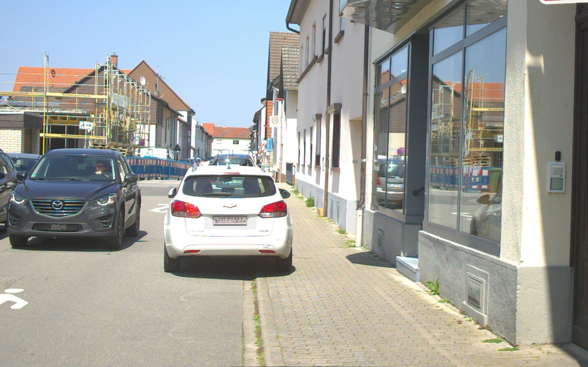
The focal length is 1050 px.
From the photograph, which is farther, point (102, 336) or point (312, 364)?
point (102, 336)

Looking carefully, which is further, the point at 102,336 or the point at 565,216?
the point at 102,336

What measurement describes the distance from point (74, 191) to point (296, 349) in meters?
9.17

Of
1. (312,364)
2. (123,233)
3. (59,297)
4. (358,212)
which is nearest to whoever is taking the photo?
(312,364)

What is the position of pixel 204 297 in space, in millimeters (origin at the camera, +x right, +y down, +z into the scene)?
(-1001, 1344, 12044)

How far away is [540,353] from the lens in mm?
8208

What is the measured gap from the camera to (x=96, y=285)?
12820 mm

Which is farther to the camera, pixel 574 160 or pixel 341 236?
pixel 341 236

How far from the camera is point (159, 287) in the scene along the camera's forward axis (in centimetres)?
1293

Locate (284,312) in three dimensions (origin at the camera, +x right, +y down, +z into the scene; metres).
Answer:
(-0.08, 1.37, 10.91)

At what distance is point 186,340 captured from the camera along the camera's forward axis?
918 centimetres

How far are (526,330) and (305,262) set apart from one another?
8.01m

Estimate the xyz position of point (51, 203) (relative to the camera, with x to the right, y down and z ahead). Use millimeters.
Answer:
(-3941, 381, 17228)

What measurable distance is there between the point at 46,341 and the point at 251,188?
6.94 metres

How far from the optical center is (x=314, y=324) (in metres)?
10.1

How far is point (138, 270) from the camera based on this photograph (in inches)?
572

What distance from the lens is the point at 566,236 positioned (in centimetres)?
834

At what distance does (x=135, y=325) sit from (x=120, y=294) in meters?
2.16

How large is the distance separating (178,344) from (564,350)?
10.6 feet

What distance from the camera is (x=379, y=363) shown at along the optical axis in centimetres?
804

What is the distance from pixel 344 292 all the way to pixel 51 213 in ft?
22.1

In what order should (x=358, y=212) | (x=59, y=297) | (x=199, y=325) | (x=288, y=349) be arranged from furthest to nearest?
1. (x=358, y=212)
2. (x=59, y=297)
3. (x=199, y=325)
4. (x=288, y=349)

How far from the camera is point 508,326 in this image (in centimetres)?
885
